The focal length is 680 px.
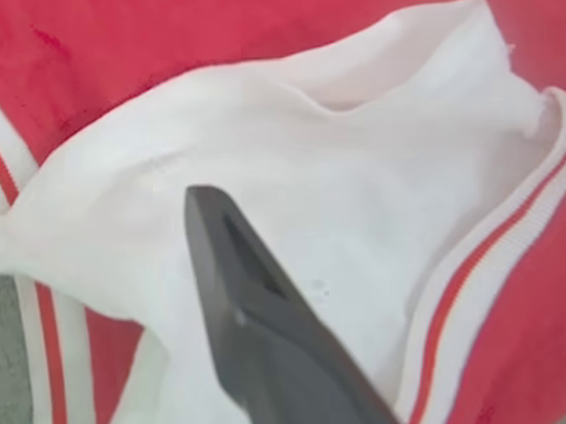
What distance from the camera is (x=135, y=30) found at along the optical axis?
19.3cm

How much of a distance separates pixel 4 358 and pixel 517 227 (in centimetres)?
14.1

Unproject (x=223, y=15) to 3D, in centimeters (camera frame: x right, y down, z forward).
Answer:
(-1.6, -5.8, 20.3)

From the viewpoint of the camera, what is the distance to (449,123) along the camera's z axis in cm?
21.2

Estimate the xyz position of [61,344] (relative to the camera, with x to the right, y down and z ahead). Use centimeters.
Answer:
(-5.6, 3.6, 17.7)

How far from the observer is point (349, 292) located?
0.196 meters

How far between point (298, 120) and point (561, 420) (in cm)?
10.3

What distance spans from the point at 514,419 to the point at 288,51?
0.372 ft

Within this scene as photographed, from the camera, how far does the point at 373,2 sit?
0.725ft

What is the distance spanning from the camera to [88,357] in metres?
0.179

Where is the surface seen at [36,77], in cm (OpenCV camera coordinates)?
(-6.8, -3.7, 18.4)

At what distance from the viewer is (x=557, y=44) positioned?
23.6 centimetres

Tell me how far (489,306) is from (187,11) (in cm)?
11.2

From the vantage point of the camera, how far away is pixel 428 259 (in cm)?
20.6

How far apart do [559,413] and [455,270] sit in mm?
46

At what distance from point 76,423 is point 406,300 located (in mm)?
91

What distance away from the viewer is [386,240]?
0.663 feet

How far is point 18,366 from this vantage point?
0.567 feet
